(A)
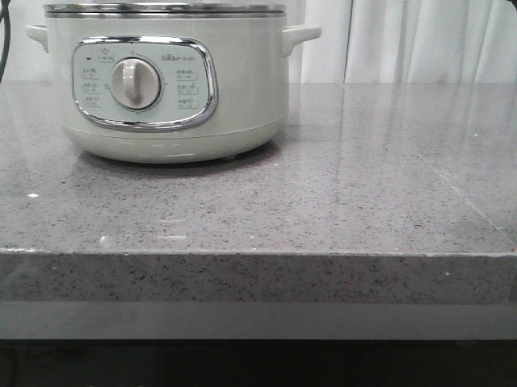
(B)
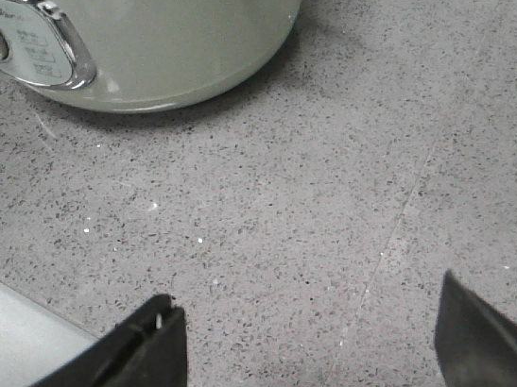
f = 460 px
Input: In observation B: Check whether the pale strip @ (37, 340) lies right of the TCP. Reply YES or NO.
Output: NO.
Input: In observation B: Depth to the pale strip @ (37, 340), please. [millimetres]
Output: 267 mm.
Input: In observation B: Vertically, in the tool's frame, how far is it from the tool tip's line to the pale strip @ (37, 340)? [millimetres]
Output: Down: 99 mm.
